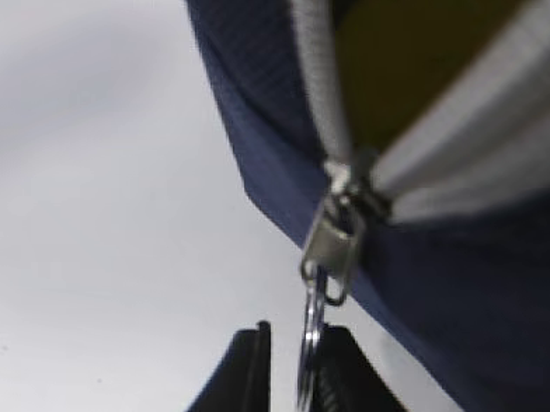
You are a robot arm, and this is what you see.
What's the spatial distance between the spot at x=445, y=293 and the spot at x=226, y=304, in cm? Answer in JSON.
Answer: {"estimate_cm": 11.0}
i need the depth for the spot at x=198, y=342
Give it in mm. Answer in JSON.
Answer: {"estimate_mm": 192}
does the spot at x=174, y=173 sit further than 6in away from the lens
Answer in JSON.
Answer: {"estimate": true}
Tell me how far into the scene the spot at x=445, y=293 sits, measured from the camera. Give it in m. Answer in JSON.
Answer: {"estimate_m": 0.093}
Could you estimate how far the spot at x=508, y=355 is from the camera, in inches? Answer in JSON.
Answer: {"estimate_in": 3.8}
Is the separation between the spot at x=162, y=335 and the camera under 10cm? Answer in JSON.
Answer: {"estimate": false}
